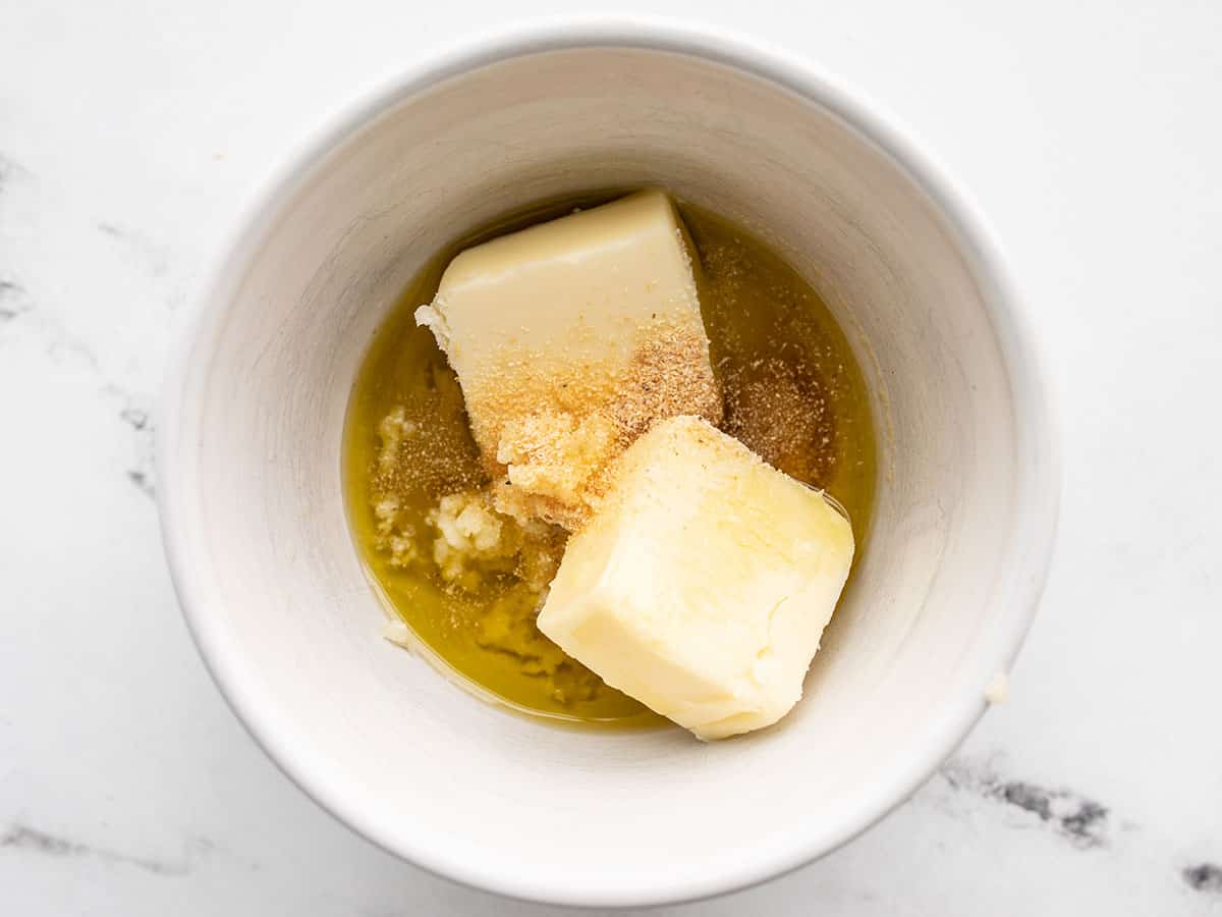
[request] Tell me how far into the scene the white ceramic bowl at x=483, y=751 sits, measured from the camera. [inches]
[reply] Roughly 9.4 in.
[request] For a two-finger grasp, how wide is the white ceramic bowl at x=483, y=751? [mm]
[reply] Roughly 113 mm.
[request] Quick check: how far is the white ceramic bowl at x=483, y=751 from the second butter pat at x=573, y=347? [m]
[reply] Roughly 0.057 m.
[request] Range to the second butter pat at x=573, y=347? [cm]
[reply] Roughly 24.5 cm.
